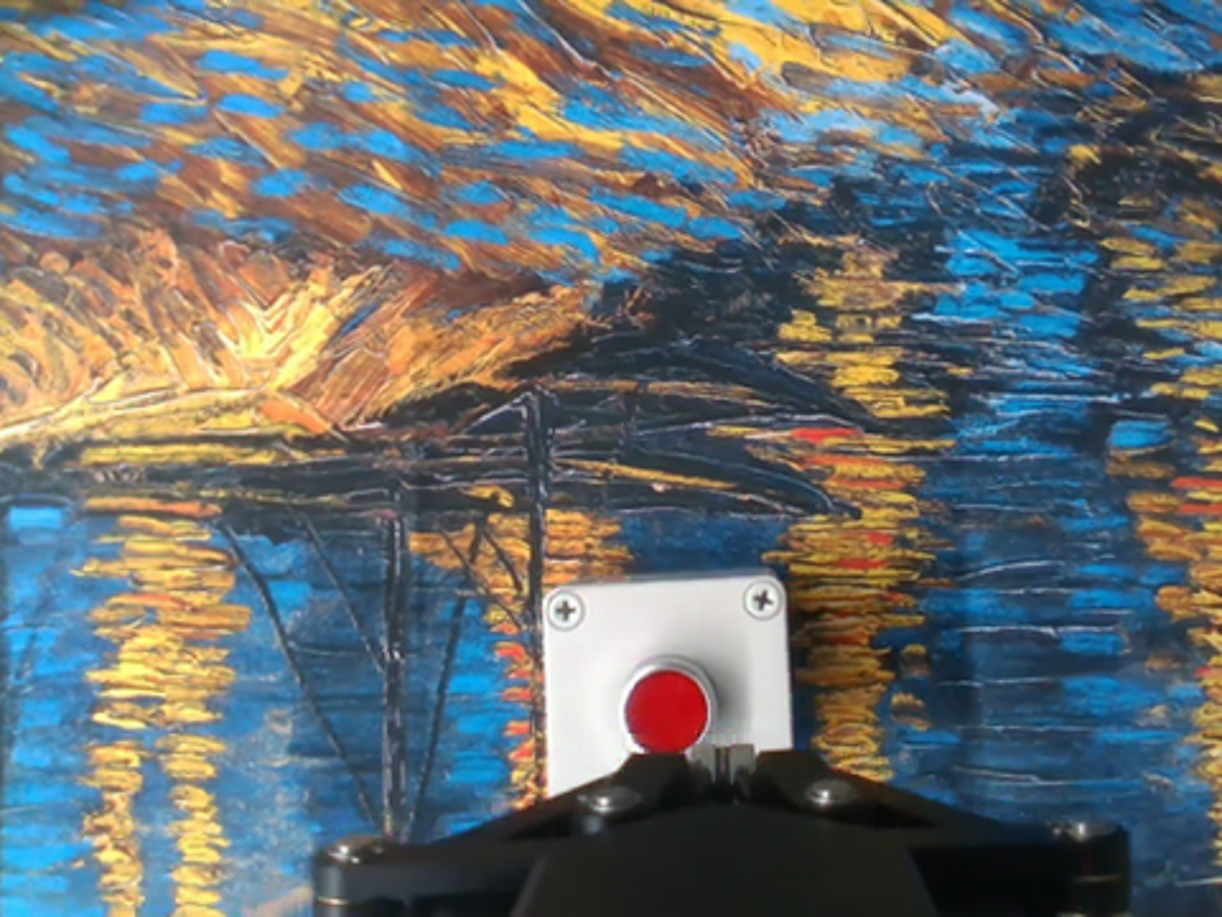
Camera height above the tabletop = 15.8 inches
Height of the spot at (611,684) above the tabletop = 3.0 inches
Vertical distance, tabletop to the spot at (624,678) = 3.0 inches
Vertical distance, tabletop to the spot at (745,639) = 3.0 inches
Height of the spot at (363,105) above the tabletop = 0.0 inches
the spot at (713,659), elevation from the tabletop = 3.0 inches
